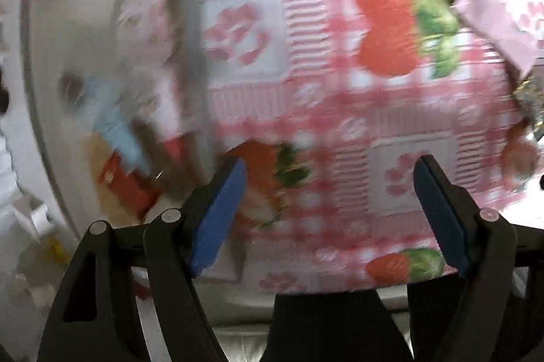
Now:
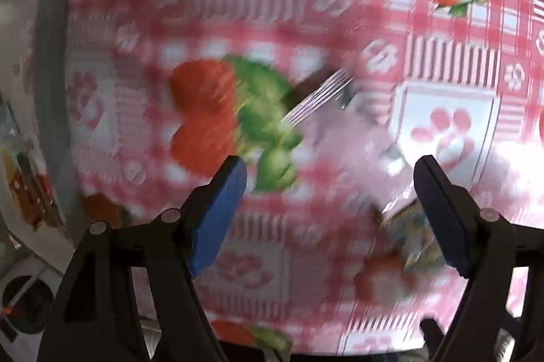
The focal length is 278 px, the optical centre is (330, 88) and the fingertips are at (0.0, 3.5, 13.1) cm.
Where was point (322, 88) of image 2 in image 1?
out of view
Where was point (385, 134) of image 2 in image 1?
[510, 17]
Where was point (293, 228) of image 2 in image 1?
[459, 108]
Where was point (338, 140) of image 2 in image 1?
[488, 20]
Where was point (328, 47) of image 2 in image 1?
out of view
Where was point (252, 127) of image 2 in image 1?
[427, 21]
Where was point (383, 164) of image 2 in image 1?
[519, 36]
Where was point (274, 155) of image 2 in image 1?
[445, 41]
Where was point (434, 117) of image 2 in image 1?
[528, 8]
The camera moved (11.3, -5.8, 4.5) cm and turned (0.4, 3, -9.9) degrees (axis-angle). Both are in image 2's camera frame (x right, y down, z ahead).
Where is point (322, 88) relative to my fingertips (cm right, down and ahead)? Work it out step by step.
Match in image 1: out of view, so can't triangulate
Depth by eye ≈ 15.1 cm
Right of the camera = (x - centre x) × depth / focal length = (322 - 330) × 15.1 / 278 = -0.4 cm
Down from the camera = (y - centre y) × depth / focal length = (88 - 88) × 15.1 / 278 = 0.0 cm
Offset = (right, down, depth) - fingertips = (-0.4, 0.0, 15.1) - (0.0, 3.5, 13.1) = (-0.4, -3.5, 2.0) cm
Would the fingertips close on that exact spot? no
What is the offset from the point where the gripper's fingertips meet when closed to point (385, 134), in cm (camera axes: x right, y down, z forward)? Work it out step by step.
Match in image 1: (510, 17)
Lens distortion: too large to triangulate
Depth by eye ≈ 15.8 cm
Right of the camera = (x - centre x) × depth / focal length = (385 - 330) × 15.8 / 278 = 3.1 cm
Down from the camera = (y - centre y) × depth / focal length = (134 - 88) × 15.8 / 278 = 2.6 cm
Offset = (right, down, depth) - fingertips = (3.1, 2.6, 15.8) - (0.0, 3.5, 13.1) = (3.1, -0.9, 2.7) cm
Would the fingertips close on that exact spot? no
